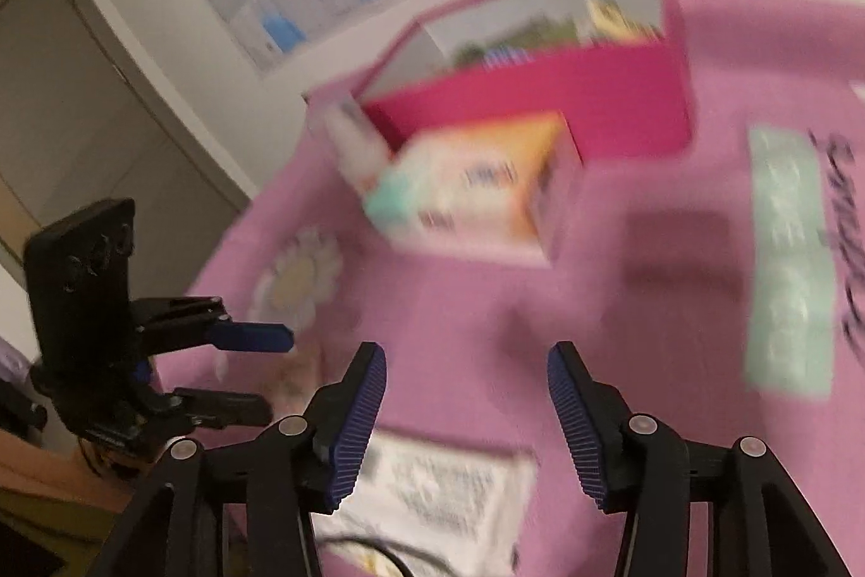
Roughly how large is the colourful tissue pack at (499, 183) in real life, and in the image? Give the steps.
Physical span ≈ 12.9 cm
Edge pixels: (386, 172), (571, 191)
Apparent span = √((571 − 386)² + (191 − 172)²) = 186 px
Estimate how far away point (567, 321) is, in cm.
20.1
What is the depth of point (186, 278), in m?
1.214
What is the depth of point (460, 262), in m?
0.265
